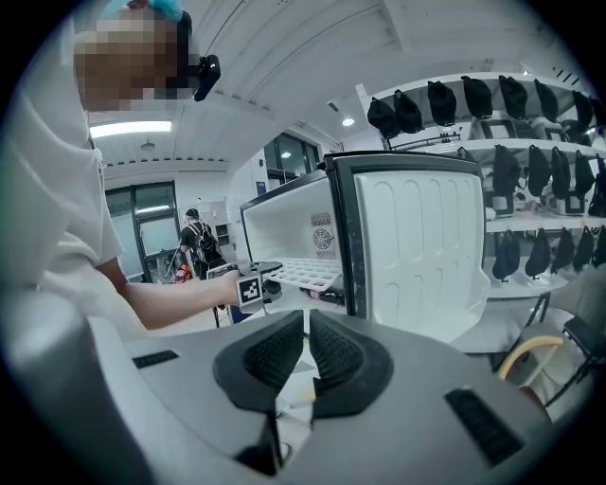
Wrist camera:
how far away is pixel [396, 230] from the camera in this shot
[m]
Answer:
0.222
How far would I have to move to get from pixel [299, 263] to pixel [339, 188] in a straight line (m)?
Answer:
0.252
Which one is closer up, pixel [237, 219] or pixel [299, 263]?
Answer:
pixel [299, 263]
